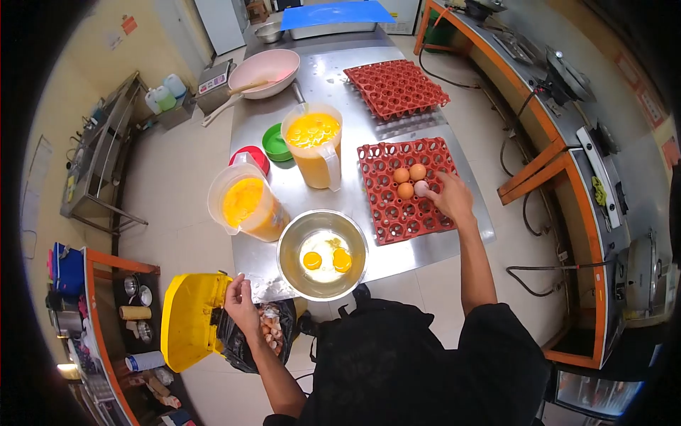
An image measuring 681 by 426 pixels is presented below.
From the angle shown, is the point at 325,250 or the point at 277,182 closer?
the point at 325,250

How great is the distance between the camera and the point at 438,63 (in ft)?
6.759

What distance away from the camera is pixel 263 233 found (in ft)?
1.501

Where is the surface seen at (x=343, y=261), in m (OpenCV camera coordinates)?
(-0.033, 0.127, 0.561)

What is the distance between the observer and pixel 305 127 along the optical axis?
468 millimetres

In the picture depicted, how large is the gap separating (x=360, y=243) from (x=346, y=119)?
1.434ft

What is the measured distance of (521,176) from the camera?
4.178 ft

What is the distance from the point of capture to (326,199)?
61.8cm

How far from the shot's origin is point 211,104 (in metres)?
1.617

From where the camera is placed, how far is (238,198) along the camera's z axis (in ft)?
1.417

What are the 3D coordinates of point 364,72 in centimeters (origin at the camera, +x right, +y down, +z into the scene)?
(3.0, -53.9, 71.3)

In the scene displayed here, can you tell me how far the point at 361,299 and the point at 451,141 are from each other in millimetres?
1013

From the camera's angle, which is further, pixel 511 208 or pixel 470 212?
pixel 511 208

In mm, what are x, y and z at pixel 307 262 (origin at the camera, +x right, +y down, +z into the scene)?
(-128, 129, 553)

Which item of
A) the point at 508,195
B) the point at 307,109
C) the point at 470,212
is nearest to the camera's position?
the point at 470,212

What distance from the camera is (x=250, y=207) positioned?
0.430m

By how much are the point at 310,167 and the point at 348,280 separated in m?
0.302

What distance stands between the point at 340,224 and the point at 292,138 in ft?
0.776

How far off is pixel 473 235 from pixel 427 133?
439mm

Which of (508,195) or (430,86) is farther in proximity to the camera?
(508,195)

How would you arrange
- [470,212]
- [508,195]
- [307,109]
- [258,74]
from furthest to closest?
[508,195] → [258,74] → [307,109] → [470,212]

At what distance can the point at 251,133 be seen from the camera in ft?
2.270

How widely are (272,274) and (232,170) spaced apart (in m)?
0.299
